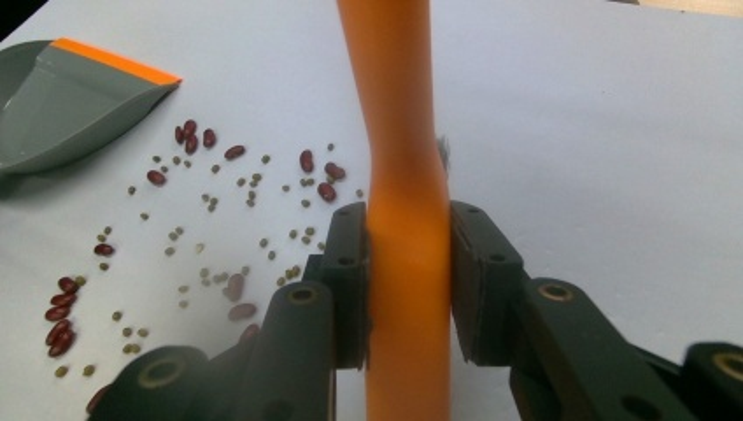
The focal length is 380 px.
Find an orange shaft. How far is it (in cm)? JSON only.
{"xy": [400, 137], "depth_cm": 8.9}
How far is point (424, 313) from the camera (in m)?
0.088
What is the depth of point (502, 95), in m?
0.248
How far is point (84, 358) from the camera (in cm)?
22.0
